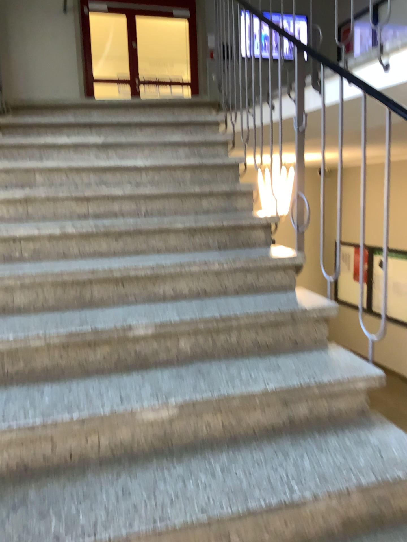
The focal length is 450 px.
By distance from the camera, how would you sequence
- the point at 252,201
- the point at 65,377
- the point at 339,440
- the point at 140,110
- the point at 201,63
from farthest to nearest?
the point at 201,63 > the point at 140,110 > the point at 252,201 > the point at 65,377 > the point at 339,440

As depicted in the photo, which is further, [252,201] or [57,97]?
[57,97]

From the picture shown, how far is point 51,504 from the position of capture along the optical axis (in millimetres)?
1158

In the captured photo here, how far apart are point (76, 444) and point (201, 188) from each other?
156cm

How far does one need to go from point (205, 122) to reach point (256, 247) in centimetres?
143

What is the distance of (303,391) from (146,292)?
2.56 feet

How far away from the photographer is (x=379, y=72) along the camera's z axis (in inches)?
96.0

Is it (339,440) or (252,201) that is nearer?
(339,440)

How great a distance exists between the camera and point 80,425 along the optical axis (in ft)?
4.47

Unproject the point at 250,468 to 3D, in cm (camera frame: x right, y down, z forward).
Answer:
(13, 58, 129)

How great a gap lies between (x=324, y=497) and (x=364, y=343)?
1.97ft

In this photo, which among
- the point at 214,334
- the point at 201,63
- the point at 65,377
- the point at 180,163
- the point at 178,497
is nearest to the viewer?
the point at 178,497

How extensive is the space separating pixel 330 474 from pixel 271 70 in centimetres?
270

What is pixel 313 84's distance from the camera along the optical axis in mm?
2873

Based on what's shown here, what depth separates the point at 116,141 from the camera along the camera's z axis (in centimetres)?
301

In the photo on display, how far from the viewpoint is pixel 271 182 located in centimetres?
233

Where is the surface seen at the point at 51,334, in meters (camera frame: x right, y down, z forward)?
(-0.54, 0.25, 1.61)

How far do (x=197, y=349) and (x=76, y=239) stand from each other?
0.86m

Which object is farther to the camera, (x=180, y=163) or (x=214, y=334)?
(x=180, y=163)

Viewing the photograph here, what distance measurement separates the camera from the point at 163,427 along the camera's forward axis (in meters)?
1.42

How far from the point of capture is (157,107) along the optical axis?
3471 millimetres

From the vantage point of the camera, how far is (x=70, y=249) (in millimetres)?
2178

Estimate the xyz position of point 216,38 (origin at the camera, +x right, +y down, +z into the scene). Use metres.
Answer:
(0.11, -1.81, 3.61)
